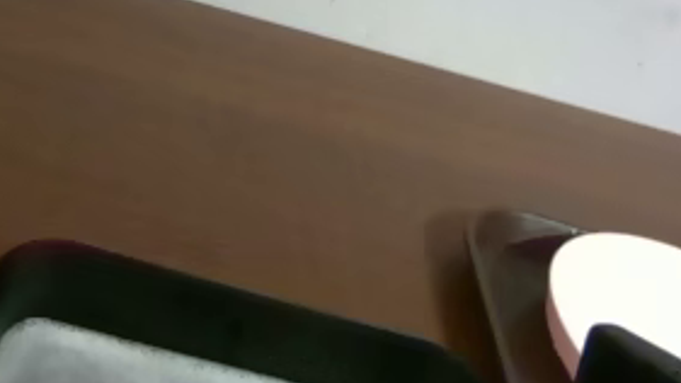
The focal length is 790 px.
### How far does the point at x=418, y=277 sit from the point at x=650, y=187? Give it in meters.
about 0.279 meters

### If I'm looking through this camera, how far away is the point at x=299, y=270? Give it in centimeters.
about 39.7 centimeters

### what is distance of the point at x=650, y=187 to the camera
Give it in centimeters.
about 63.2 centimeters

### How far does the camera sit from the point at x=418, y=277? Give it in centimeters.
about 43.0 centimeters

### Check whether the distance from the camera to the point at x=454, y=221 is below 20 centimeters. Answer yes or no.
no

